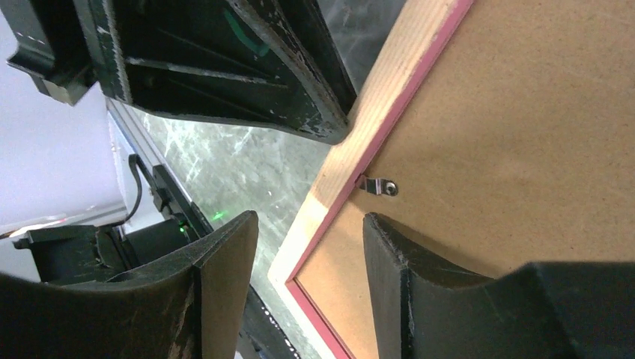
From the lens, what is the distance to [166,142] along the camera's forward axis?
364 mm

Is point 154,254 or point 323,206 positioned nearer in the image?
point 323,206

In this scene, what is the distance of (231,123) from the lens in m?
0.127

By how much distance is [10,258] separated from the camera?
0.244 m

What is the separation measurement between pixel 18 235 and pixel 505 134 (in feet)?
1.155

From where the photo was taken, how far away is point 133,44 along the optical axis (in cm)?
9.5

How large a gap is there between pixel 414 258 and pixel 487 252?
0.044m

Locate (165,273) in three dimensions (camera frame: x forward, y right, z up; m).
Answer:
(0.077, -0.038, -0.023)

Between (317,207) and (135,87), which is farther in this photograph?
(317,207)

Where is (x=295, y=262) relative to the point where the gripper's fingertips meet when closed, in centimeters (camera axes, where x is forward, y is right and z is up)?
(4.8, -1.1, -3.2)

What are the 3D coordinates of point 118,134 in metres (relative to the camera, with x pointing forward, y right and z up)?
(0.497, -0.316, 0.068)

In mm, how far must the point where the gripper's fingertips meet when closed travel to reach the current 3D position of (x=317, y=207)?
17

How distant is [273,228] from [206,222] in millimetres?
129

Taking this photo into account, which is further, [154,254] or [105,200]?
[105,200]

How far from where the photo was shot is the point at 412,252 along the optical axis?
0.307ft

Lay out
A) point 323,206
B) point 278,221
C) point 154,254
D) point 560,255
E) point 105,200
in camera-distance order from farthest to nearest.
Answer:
point 105,200 > point 154,254 > point 278,221 > point 323,206 > point 560,255

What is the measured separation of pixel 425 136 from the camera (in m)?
0.121

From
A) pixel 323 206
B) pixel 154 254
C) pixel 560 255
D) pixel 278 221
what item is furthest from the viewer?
pixel 154 254

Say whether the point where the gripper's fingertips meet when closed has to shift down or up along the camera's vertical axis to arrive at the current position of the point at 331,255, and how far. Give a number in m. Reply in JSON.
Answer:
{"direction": "down", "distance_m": 0.025}

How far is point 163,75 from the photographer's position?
0.379 ft

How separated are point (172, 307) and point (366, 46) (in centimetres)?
12.2

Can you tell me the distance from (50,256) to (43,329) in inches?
11.63

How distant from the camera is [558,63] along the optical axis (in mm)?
87

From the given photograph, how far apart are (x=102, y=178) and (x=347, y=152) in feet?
2.014

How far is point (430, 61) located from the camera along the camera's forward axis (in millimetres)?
108

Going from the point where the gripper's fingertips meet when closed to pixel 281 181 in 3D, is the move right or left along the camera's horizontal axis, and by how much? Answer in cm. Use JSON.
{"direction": "left", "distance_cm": 2.2}

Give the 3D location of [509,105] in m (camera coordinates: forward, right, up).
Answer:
(0.098, 0.057, 0.022)
